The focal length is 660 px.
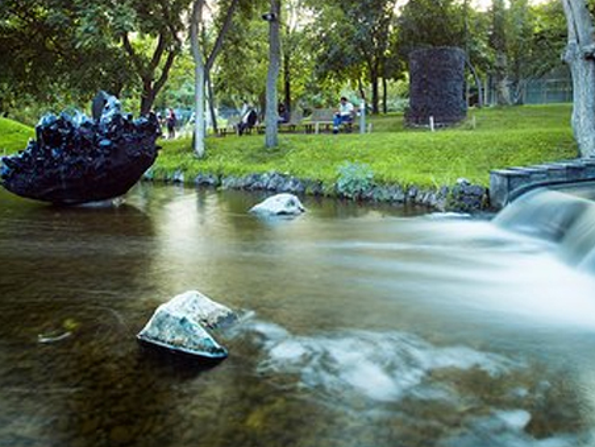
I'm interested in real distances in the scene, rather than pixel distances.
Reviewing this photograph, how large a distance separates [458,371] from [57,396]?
2.87 meters

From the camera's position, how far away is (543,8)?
36.6 m

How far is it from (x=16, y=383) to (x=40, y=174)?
1157 cm

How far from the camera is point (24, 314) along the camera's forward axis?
6.44 meters

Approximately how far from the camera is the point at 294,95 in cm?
5201

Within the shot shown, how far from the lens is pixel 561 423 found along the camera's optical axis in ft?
13.0

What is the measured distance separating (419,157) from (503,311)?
12.1 meters

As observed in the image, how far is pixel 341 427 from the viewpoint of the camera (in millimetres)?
3943

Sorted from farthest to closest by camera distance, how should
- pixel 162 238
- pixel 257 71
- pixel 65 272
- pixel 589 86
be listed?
pixel 257 71, pixel 589 86, pixel 162 238, pixel 65 272

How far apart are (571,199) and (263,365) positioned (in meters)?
7.03

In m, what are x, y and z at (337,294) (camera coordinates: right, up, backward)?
(0.44, -0.79, -7.28)

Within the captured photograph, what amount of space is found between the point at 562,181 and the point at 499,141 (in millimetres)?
6201

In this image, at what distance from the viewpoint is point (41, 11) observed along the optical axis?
28666 mm

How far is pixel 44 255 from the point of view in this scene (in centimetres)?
969

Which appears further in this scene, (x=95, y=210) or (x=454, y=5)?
(x=454, y=5)

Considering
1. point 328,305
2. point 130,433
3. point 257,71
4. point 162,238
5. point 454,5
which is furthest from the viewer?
point 257,71

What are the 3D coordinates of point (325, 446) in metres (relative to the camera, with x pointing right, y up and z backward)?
(0.16, -1.27, -3.71)

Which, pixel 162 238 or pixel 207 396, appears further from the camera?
pixel 162 238

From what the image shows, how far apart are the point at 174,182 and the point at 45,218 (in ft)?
28.6

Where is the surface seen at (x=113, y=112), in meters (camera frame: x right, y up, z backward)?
(-4.42, 2.66, -15.83)

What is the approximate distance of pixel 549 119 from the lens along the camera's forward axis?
25.3 m

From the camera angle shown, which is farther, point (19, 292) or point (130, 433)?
point (19, 292)

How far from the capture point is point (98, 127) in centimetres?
1540
